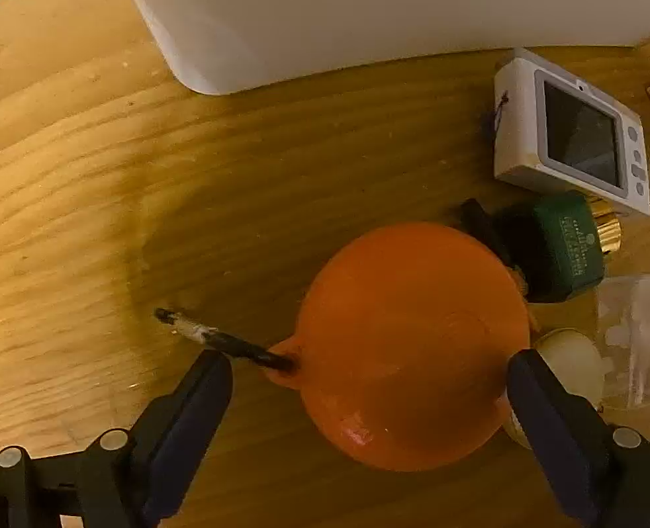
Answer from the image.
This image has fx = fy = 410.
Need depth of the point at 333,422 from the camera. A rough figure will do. approximately 10 cm
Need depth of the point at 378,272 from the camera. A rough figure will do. approximately 10 cm
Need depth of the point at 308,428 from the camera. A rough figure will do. approximately 14 cm
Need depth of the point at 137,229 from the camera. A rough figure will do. approximately 14 cm
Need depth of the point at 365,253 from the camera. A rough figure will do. approximately 11 cm
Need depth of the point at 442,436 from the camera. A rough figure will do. approximately 10 cm
